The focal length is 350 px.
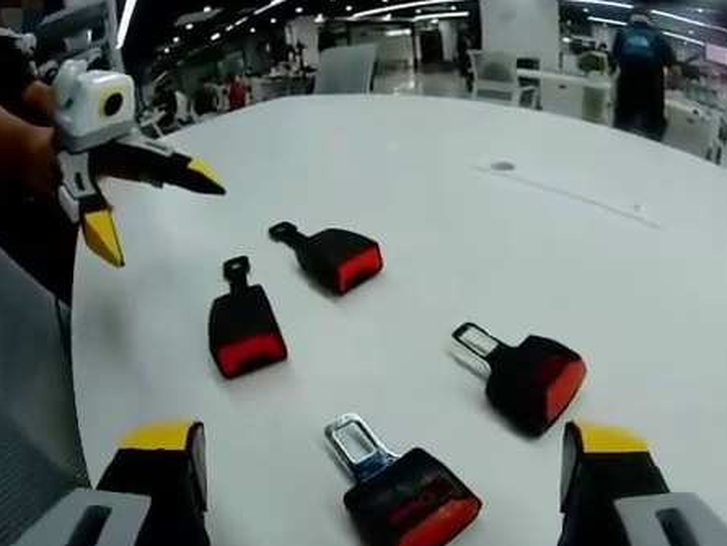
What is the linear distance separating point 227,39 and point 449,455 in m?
6.898

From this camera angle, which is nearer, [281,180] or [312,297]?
[312,297]

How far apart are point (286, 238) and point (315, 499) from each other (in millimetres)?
276

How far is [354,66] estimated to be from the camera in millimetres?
1615

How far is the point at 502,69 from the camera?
2592 millimetres

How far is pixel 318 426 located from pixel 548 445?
0.137 metres

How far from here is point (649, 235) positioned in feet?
1.006

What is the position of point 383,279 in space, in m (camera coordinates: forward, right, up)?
(0.301, 0.018, -0.006)

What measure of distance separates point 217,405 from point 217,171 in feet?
1.979

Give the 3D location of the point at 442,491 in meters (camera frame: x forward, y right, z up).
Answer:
(0.126, 0.034, -0.096)

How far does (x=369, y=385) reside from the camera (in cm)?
21.3

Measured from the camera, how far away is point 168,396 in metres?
0.217

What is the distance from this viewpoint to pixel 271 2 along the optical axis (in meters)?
4.716

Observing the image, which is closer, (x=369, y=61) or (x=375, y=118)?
(x=375, y=118)

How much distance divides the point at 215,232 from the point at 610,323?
1.487 ft

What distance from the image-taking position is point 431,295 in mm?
276

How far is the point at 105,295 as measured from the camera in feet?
1.120

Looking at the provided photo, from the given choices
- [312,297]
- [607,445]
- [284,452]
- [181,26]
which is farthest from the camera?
[181,26]

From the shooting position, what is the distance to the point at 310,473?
16.7 cm

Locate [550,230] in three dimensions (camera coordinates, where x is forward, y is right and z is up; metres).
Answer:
(0.334, 0.203, 0.047)

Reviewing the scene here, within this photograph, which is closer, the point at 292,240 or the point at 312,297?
the point at 312,297

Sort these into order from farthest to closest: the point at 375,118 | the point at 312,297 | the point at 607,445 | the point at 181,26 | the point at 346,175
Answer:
the point at 181,26 → the point at 375,118 → the point at 346,175 → the point at 312,297 → the point at 607,445

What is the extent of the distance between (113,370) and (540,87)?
3.655m
